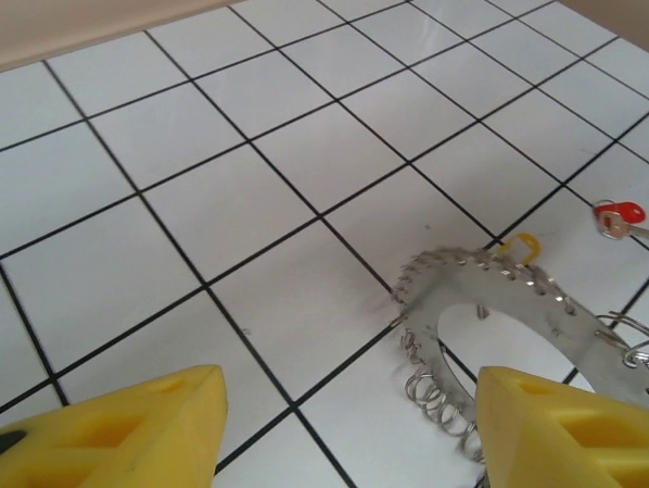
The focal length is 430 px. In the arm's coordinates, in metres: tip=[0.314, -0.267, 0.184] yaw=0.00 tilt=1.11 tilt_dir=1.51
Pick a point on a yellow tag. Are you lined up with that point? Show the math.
Yellow tag: at (529, 240)
Going straight down, the gripper lands at: (310, 484)
Gap right in the image ≈ 0.167 m
Gap up in the image ≈ 0.172 m
Image right, in the arm's axes = (cos(yaw), sin(yaw)) = (cos(0.00), sin(0.00)) = (1.000, 0.000)
Image up, in the arm's axes = (-sin(yaw), cos(yaw)) = (0.000, 1.000)
Move = gap right × image right + gap up × image up = 0.167 × (1.000, 0.000) + 0.172 × (0.000, 1.000) = (0.167, 0.172) m
New position = tip + move = (0.314, -0.267) + (0.167, 0.172) = (0.481, -0.095) m
Length of the move = √(0.167² + 0.172²) = 0.240 m
Lined up (within 0.02 m)? 0.240 ≥ 0.02, so no
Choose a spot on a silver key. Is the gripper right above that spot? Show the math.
Silver key: at (613, 226)
Going straight down, the gripper lands at: (310, 484)
Gap right in the image ≈ 0.245 m
Gap up in the image ≈ 0.190 m
Image right, in the arm's axes = (cos(yaw), sin(yaw)) = (cos(0.00), sin(0.00)) = (1.000, 0.000)
Image up, in the arm's axes = (-sin(yaw), cos(yaw)) = (0.000, 1.000)
Move = gap right × image right + gap up × image up = 0.245 × (1.000, 0.000) + 0.190 × (0.000, 1.000) = (0.245, 0.190) m
New position = tip + move = (0.314, -0.267) + (0.245, 0.190) = (0.559, -0.077) m
Length of the move = √(0.245² + 0.190²) = 0.310 m
Lined up (within 0.02 m)? 0.310 ≥ 0.02, so no
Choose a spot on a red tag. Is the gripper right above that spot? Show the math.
Red tag: at (631, 211)
Going straight down, the gripper lands at: (310, 484)
Gap right in the image ≈ 0.266 m
Gap up in the image ≈ 0.207 m
Image right, in the arm's axes = (cos(yaw), sin(yaw)) = (cos(0.00), sin(0.00)) = (1.000, 0.000)
Image up, in the arm's axes = (-sin(yaw), cos(yaw)) = (0.000, 1.000)
Move = gap right × image right + gap up × image up = 0.266 × (1.000, 0.000) + 0.207 × (0.000, 1.000) = (0.266, 0.207) m
New position = tip + move = (0.314, -0.267) + (0.266, 0.207) = (0.580, -0.060) m
Length of the move = √(0.266² + 0.207²) = 0.337 m
Lined up (within 0.02 m)? 0.337 ≥ 0.02, so no
